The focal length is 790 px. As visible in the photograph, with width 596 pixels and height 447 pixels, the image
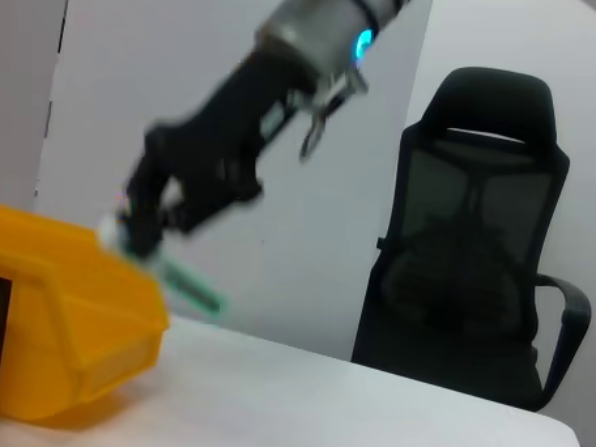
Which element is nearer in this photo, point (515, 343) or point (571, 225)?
point (515, 343)

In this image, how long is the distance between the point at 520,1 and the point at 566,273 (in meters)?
0.883

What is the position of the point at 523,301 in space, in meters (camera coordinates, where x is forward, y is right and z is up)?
(2.314, 0.638, -0.221)

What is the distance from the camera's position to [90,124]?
90.0 centimetres

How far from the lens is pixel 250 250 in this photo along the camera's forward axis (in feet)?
2.970

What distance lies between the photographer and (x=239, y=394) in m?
0.695

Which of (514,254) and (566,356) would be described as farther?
(514,254)

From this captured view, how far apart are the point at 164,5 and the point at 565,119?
1977mm

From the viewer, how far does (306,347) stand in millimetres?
917

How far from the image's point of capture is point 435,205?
2.352m

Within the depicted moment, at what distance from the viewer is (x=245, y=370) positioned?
755 mm

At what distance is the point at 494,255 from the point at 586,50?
745 mm

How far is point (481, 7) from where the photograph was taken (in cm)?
254.8

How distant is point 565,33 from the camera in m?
2.540

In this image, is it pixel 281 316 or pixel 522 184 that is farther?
pixel 522 184

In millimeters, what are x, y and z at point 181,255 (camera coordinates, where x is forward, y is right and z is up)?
(912, -135, -37)

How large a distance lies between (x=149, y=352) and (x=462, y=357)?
1.642 metres
